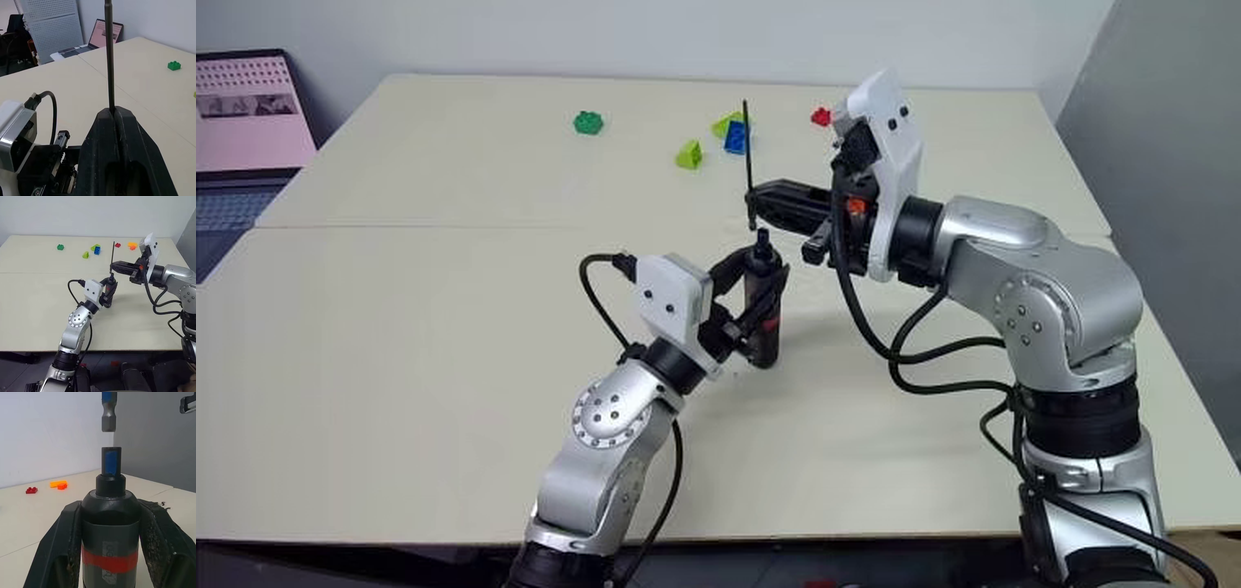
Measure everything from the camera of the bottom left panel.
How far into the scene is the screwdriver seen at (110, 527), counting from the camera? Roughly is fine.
About 3 inches
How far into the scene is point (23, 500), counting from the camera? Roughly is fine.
About 19 inches
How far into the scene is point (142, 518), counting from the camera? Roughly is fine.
About 3 inches
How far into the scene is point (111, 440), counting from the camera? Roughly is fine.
About 35 inches
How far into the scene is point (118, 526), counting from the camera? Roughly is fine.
About 3 inches
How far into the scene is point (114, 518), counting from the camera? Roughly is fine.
About 3 inches
